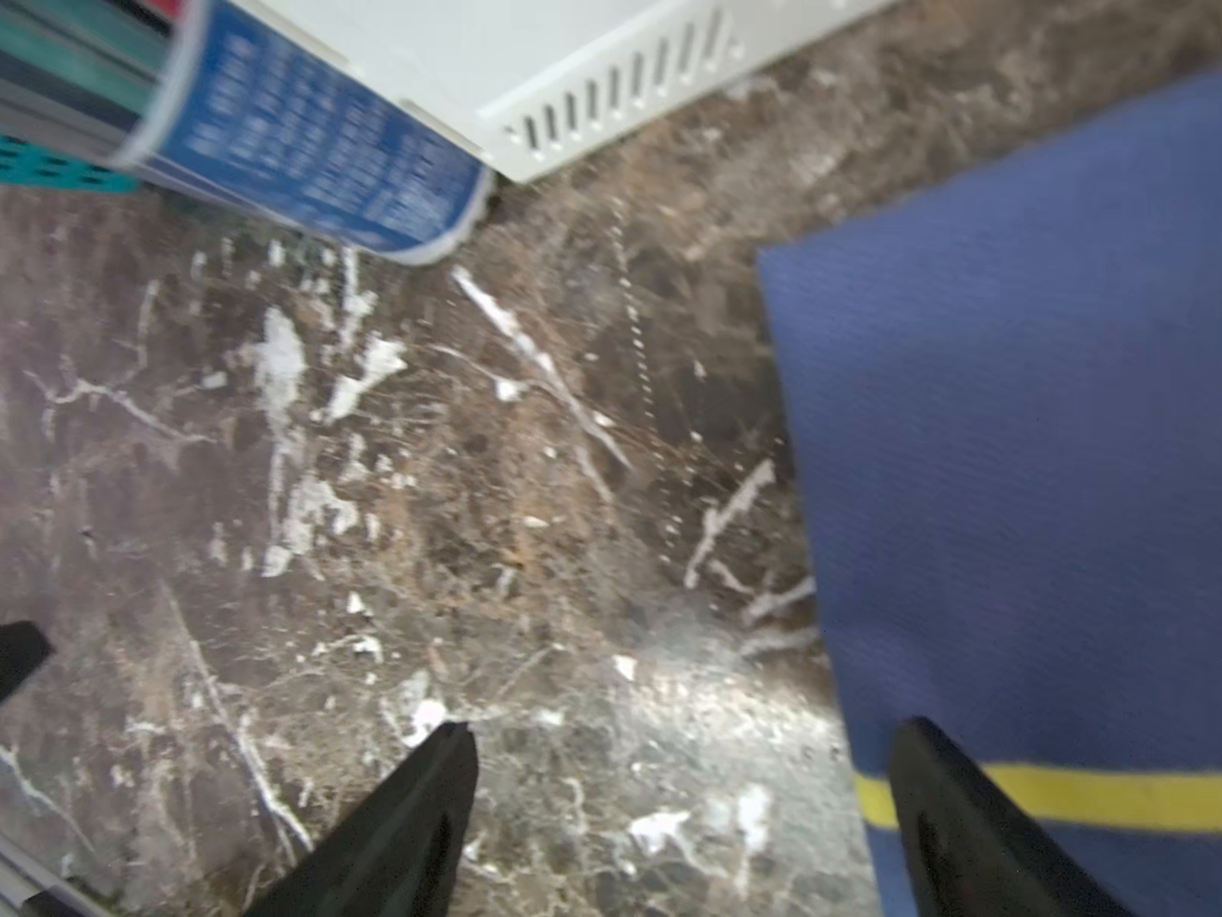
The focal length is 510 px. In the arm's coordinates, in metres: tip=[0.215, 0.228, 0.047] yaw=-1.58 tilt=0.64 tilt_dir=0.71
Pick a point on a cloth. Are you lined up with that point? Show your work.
Cloth: pixel (1097, 354)
Going straight down, the gripper lands at: (745, 677)
Offset right in the image ~ 0.066 m
Offset up in the image ~ 0.068 m
Image right, in the arm's axes = (cos(yaw), sin(yaw)) = (cos(-1.58), sin(-1.58)) = (-0.009, -1.000)
Image up, in the arm's axes = (-sin(yaw), cos(yaw)) = (1.000, -0.009)
Move = offset right * image right + offset up * image up = 0.066 * (-0.009, -1.000) + 0.068 * (1.000, -0.009) = (0.067, -0.067) m
Goal = tip + move = (0.215, 0.228) + (0.067, -0.067) = (0.282, 0.161) m
Distance to move = sqrt(0.067**2 + (-0.067)**2) = 0.095 m
Lined up (within 0.02 m)? 0.095 >= 0.02, so no
